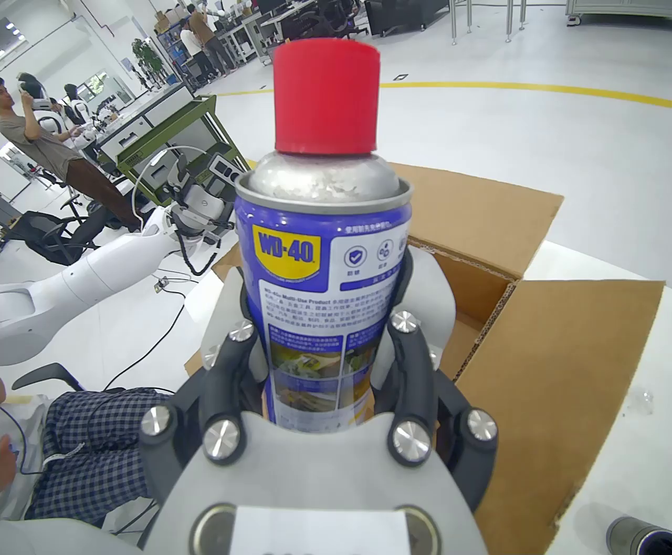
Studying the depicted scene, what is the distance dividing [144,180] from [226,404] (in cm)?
203.7

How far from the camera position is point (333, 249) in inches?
2.79

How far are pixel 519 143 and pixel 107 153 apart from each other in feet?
8.32

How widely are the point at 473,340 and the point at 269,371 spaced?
0.40 meters

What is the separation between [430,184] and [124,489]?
3.229ft

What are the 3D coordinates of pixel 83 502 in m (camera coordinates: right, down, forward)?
(-0.603, 0.587, 0.543)

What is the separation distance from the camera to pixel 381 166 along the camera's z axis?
0.08 meters

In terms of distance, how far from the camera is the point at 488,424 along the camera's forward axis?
68 millimetres

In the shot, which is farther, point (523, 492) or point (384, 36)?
point (384, 36)

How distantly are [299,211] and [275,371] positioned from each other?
6.5 cm

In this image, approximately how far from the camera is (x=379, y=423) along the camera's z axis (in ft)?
0.20

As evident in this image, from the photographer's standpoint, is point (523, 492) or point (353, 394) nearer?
point (353, 394)

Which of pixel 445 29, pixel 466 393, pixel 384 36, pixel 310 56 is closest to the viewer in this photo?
pixel 310 56

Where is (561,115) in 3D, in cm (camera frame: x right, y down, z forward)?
(154.9, -99.9, 147.9)

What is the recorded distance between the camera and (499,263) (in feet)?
0.93

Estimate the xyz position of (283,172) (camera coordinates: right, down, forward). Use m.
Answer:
(-0.012, -0.027, 0.071)

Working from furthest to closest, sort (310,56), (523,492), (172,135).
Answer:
(172,135), (523,492), (310,56)

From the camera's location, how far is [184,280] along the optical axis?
1.75 meters

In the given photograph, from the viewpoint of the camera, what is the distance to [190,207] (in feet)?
1.21

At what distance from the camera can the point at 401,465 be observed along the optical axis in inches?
2.17

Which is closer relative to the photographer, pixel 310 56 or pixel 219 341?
pixel 310 56

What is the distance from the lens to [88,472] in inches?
22.86

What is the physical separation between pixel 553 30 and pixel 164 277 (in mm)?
4262
